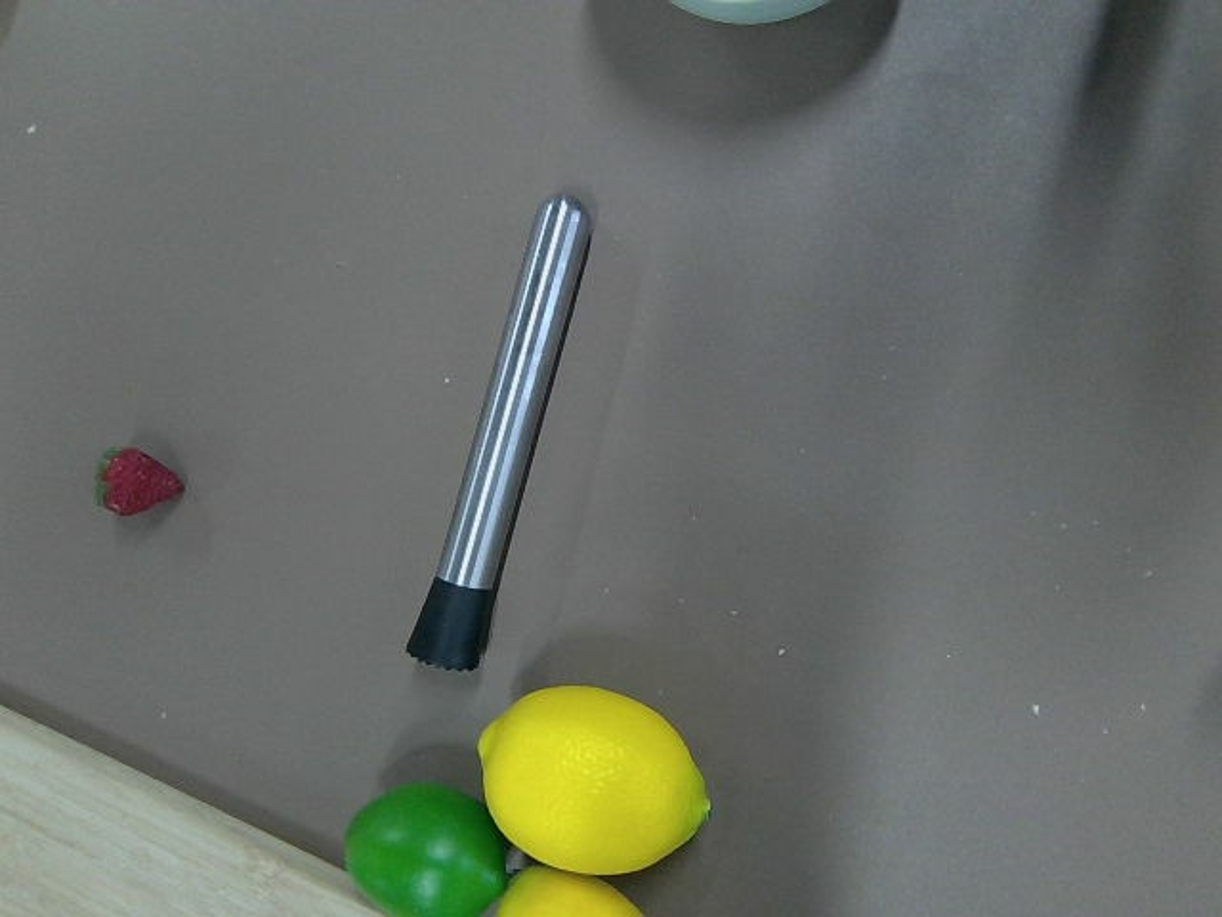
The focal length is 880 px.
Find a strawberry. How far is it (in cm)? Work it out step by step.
Location: (134, 482)
Edge pixels: (122, 514), (150, 459)
Size in the image = √((150 − 122)² + (514 − 459)²) = 62 px
Actual size ≈ 2.8 cm
Distance = focal length × actual size ÷ size in the image = 880 × 2.8 ÷ 62 = 39.7 cm
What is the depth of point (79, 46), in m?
0.467
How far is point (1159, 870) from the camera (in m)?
0.325
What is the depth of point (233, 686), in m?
0.423
